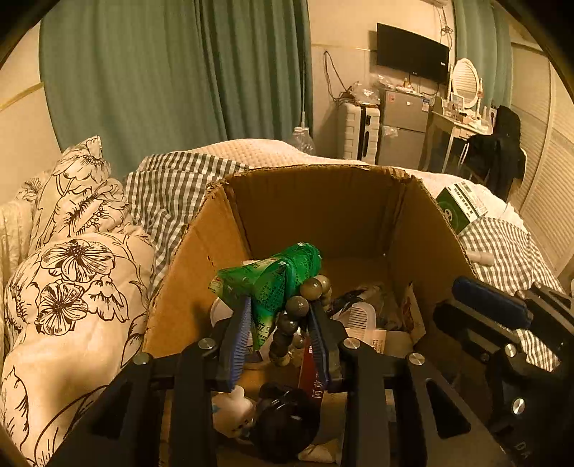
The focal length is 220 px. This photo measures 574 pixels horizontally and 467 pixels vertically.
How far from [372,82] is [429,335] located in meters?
2.034

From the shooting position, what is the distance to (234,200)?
0.247 meters

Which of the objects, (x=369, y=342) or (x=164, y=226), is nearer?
(x=369, y=342)

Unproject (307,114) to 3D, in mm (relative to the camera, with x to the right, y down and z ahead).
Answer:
(262, -1197, 1742)

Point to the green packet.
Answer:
(276, 284)

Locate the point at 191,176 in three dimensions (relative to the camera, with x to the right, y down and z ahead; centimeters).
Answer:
(-16.6, -13.1, 38.5)

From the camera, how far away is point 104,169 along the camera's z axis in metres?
0.230

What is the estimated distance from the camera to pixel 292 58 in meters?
1.384

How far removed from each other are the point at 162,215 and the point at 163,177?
8.0cm

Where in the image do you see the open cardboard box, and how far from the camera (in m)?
(323, 212), 0.252 m

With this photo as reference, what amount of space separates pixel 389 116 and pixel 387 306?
5.363 ft

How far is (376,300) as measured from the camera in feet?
0.717

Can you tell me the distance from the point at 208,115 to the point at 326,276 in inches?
78.70

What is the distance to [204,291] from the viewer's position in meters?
0.190

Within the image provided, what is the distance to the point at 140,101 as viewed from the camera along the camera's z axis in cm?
79.2

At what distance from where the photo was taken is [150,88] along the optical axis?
2.758 feet

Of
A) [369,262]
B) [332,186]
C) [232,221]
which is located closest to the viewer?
[332,186]

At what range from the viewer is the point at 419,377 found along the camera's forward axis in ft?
0.174

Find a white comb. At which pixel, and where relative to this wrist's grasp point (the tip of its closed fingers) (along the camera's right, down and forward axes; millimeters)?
[358,318], offset (68, 26, 39)

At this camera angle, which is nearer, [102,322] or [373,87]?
[102,322]
